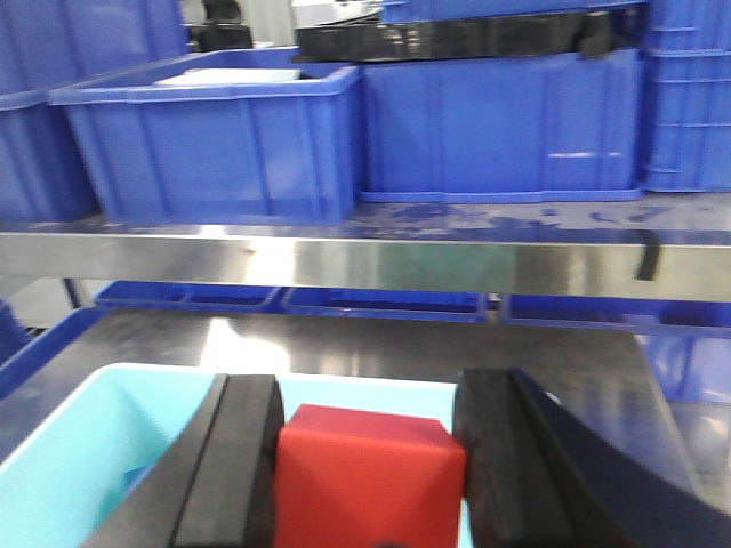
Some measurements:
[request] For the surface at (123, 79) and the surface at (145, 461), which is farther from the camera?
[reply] The surface at (123, 79).
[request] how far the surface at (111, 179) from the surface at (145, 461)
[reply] 39.5 cm.
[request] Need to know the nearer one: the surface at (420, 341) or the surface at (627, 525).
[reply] The surface at (627, 525).
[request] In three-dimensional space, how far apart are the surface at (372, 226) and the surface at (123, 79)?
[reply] 40.5 cm.
